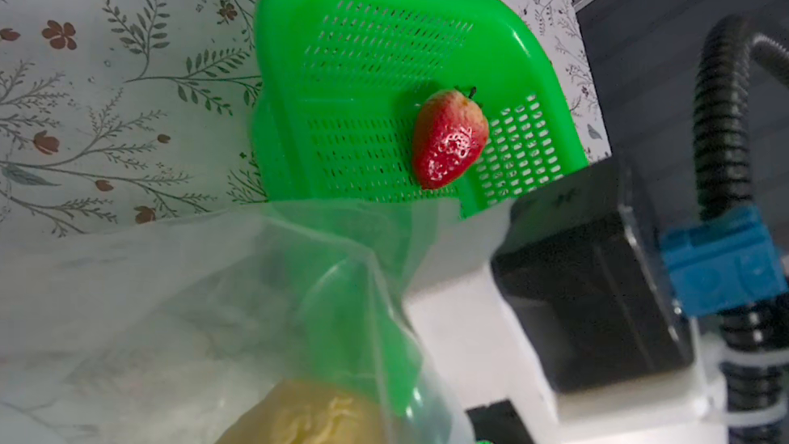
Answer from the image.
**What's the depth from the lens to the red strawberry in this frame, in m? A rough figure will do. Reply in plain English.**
I'd say 0.42 metres.

